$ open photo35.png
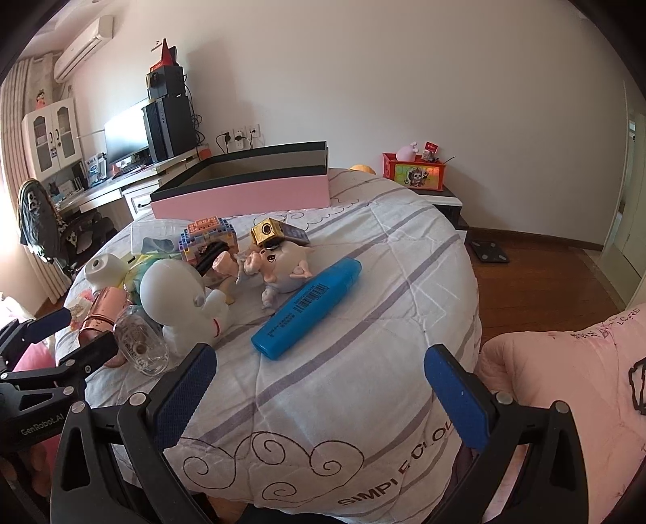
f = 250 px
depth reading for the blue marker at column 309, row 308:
0.16 m
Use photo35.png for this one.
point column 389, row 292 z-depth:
0.19 m
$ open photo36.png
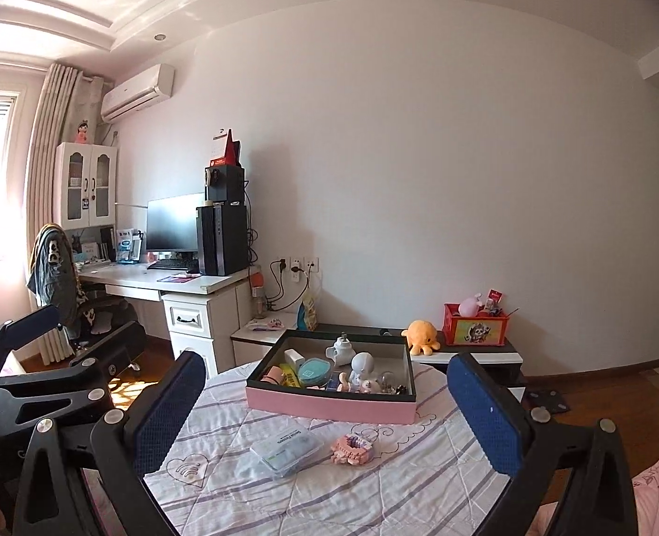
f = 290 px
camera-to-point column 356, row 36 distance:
1.39 m
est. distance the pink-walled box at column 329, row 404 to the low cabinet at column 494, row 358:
1.12 m
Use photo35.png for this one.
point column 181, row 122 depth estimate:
1.08 m
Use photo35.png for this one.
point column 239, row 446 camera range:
0.10 m
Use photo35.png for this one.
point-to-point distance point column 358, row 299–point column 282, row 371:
0.08 m
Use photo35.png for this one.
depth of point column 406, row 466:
0.10 m
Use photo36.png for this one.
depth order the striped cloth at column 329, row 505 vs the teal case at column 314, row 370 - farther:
The teal case
